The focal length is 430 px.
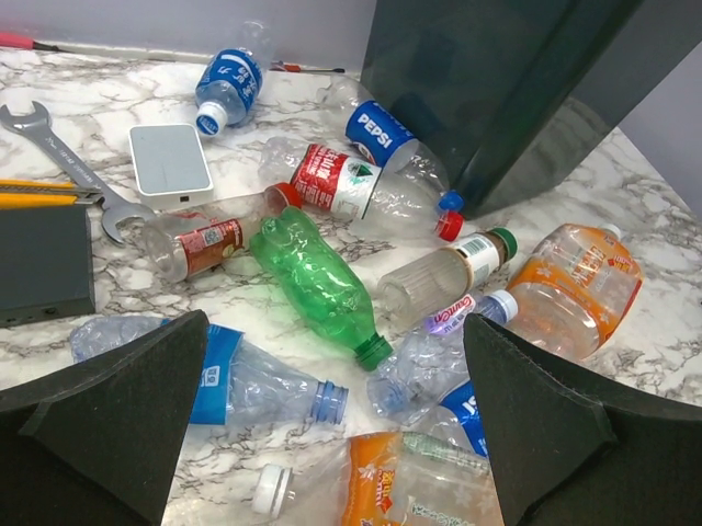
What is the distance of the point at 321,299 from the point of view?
0.36m

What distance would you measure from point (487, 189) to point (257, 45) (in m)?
0.37

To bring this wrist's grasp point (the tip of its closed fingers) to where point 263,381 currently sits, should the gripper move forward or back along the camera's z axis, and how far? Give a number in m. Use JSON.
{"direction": "forward", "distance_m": 0.162}

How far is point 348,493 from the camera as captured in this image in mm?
262

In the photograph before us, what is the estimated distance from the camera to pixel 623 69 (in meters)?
0.39

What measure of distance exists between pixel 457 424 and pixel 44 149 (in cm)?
46.7

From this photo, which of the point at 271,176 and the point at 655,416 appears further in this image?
the point at 271,176

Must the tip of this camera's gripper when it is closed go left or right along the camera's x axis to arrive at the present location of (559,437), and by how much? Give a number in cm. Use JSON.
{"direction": "right", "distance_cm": 4.6}

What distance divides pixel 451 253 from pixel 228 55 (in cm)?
34.7

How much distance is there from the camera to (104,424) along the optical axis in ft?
0.29

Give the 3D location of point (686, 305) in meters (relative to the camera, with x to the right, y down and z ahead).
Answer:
(0.429, 0.048, 0.550)

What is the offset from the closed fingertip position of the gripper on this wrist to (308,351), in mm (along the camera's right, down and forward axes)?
(-34, 54, 231)

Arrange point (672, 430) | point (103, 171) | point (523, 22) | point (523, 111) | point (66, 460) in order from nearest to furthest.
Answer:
point (672, 430)
point (66, 460)
point (523, 22)
point (523, 111)
point (103, 171)

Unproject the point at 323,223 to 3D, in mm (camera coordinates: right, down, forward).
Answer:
(-35, -50, 471)

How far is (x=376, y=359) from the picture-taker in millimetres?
366

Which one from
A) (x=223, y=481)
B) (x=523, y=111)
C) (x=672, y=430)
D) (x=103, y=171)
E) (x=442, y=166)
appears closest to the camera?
(x=672, y=430)

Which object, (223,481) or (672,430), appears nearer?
(672,430)

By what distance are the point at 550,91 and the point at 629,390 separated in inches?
14.15

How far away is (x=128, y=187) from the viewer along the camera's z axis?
16.97 inches

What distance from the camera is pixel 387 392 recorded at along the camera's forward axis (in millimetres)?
344

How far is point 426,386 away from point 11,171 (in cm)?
43.6

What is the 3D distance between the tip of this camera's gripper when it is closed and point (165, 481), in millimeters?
68

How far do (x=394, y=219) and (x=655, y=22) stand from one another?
0.904 feet

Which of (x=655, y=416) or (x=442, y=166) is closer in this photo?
(x=655, y=416)

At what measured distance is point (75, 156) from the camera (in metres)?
0.43

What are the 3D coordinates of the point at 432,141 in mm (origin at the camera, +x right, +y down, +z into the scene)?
(91, -148, 503)

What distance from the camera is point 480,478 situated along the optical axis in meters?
0.27
